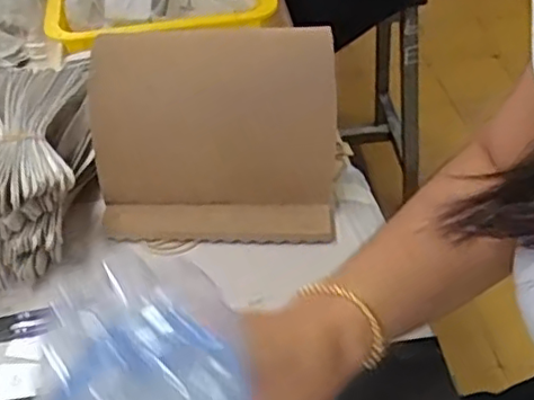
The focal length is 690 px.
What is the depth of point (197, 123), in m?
0.538
